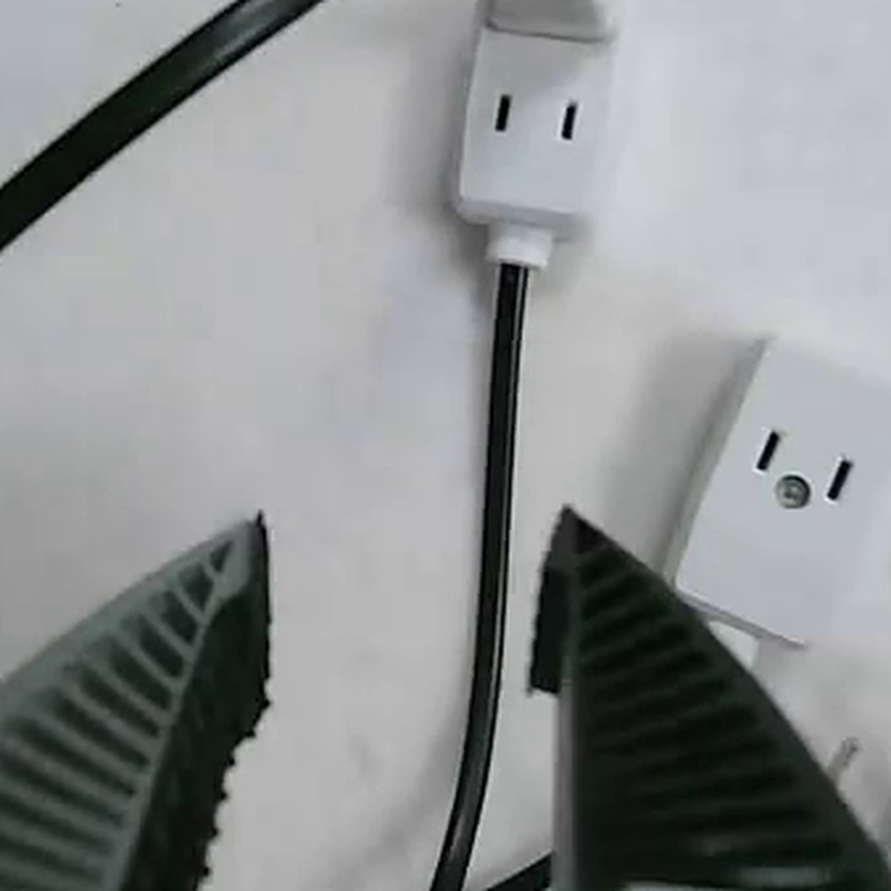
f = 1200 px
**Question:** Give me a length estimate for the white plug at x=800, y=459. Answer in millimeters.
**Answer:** 44 millimeters

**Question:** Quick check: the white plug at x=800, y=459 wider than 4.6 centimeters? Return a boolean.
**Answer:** false

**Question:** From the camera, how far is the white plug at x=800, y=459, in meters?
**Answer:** 0.191 meters

